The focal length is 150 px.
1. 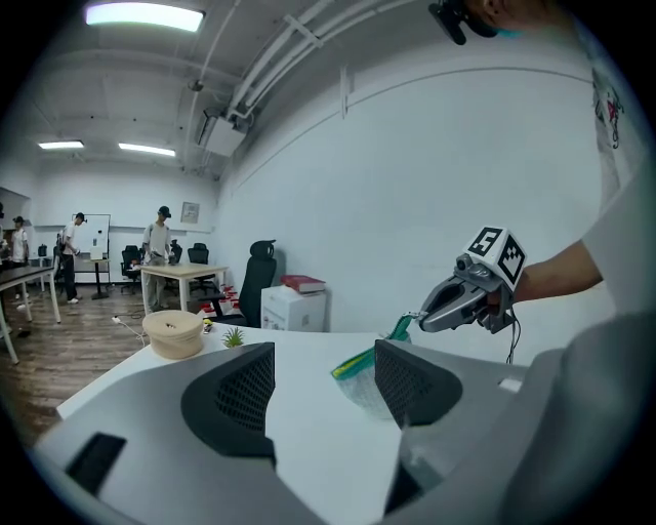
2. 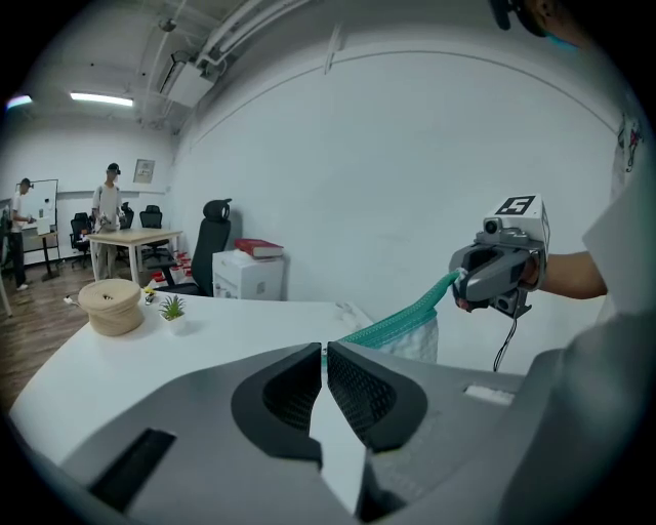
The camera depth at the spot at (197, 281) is 106.4cm.
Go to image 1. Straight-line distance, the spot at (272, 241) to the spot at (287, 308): 66.6cm.
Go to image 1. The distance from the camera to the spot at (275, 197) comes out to 143.3cm.
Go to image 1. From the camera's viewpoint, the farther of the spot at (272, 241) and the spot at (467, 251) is the spot at (272, 241).
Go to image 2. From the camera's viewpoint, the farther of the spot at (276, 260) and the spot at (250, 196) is the spot at (250, 196).
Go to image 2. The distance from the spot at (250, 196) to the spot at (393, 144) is 95.2cm.
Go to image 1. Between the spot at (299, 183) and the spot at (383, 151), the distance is 71.1cm.
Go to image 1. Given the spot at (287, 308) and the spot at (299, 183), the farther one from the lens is the spot at (299, 183).
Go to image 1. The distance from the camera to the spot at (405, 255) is 65.9cm.
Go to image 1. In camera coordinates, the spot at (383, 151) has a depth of 70.2cm.
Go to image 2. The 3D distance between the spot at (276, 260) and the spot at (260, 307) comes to 36.3cm.
